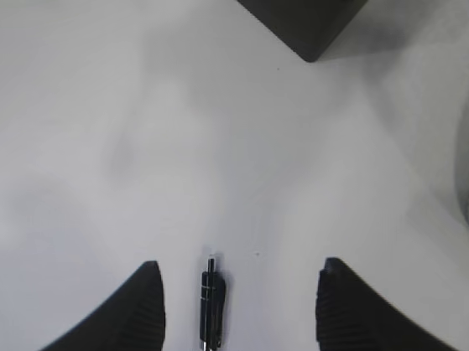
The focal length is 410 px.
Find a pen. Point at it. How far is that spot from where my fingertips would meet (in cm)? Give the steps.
Where the fingertips would meet: at (238, 271), depth ≈ 12.1 cm
Pen: at (213, 284), depth ≈ 26.5 cm
Ahead = object depth - fingertip depth = 26.5 - 12.1 = 14.4 cm
Right of the fingertips ≈ -1.7 cm
Down from the fingertips ≈ 3.8 cm
Distance = √(ahead² + right² + down²) = √(14.4² + (-1.7)² + 3.8²) = 15.0 cm
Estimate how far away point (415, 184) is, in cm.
26.6
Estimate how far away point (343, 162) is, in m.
0.267
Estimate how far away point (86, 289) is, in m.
0.279
